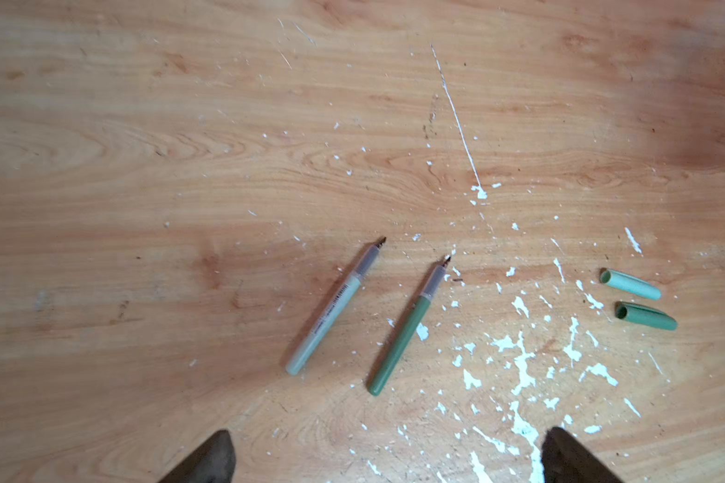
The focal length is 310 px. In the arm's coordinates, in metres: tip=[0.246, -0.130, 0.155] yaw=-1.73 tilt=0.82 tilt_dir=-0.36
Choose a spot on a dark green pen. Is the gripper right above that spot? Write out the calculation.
Dark green pen: at (430, 286)
Where the gripper would land: (339, 411)
Error right in the image ≈ 0.071 m
Error up in the image ≈ 0.088 m
Image right, in the arm's axes = (cos(yaw), sin(yaw)) = (cos(-1.73), sin(-1.73)) = (-0.159, -0.987)
Image up, in the arm's axes = (-sin(yaw), cos(yaw)) = (0.987, -0.159)
Move = error right * image right + error up * image up = 0.071 * (-0.159, -0.987) + 0.088 * (0.987, -0.159) = (0.076, -0.084) m
Goal = tip + move = (0.246, -0.130) + (0.076, -0.084) = (0.322, -0.214) m
Distance to move = sqrt(0.076^2 + (-0.084)^2) = 0.113 m
Lined up (within 0.02 m)? 0.113 >= 0.02, so no
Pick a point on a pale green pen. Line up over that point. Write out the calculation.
Pale green pen: at (350, 285)
Where the gripper would land: (339, 411)
Error right in the image ≈ 0.004 m
Error up in the image ≈ 0.086 m
Image right, in the arm's axes = (cos(yaw), sin(yaw)) = (cos(-1.73), sin(-1.73)) = (-0.159, -0.987)
Image up, in the arm's axes = (-sin(yaw), cos(yaw)) = (0.987, -0.159)
Move = error right * image right + error up * image up = 0.004 * (-0.159, -0.987) + 0.086 * (0.987, -0.159) = (0.084, -0.018) m
Goal = tip + move = (0.246, -0.130) + (0.084, -0.018) = (0.330, -0.148) m
Distance to move = sqrt(0.084^2 + (-0.018)^2) = 0.086 m
Lined up before moving (within 0.02 m)? 0.086 >= 0.02, so no
